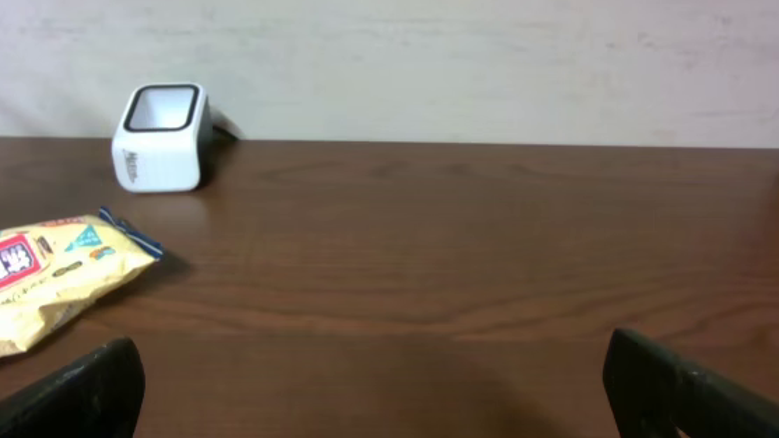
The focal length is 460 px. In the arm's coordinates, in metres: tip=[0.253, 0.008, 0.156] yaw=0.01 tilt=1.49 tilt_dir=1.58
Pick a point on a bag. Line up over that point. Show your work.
Bag: pixel (18, 284)
Going straight down, the gripper lands: below the image
Error right in the image: about -0.239 m
Error up in the image: about 0.177 m
Image right, in the arm's axes = (cos(yaw), sin(yaw)) = (cos(0.01), sin(0.01)) = (1.000, 0.010)
Image up, in the arm's axes = (-sin(yaw), cos(yaw)) = (-0.010, 1.000)
Move = error right * image right + error up * image up = -0.239 * (1.000, 0.010) + 0.177 * (-0.010, 1.000) = (-0.241, 0.175) m
Goal = tip + move = (0.253, 0.008) + (-0.241, 0.175) = (0.012, 0.183) m
Length of the move = sqrt((-0.241)^2 + 0.175^2) = 0.298 m
Already lined up (within 0.02 m)? 0.298 >= 0.02, so no
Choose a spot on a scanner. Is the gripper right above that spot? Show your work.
Scanner: pixel (162, 139)
Going straight down, the gripper lands: below the image
Error right in the image: about -0.203 m
Error up in the image: about 0.361 m
Image right, in the arm's axes = (cos(yaw), sin(yaw)) = (cos(0.01), sin(0.01)) = (1.000, 0.010)
Image up, in the arm's axes = (-sin(yaw), cos(yaw)) = (-0.010, 1.000)
Move = error right * image right + error up * image up = -0.203 * (1.000, 0.010) + 0.361 * (-0.010, 1.000) = (-0.207, 0.359) m
Goal = tip + move = (0.253, 0.008) + (-0.207, 0.359) = (0.046, 0.367) m
Length of the move = sqrt((-0.207)^2 + 0.359^2) = 0.414 m
Lined up (within 0.02 m)? 0.414 >= 0.02, so no
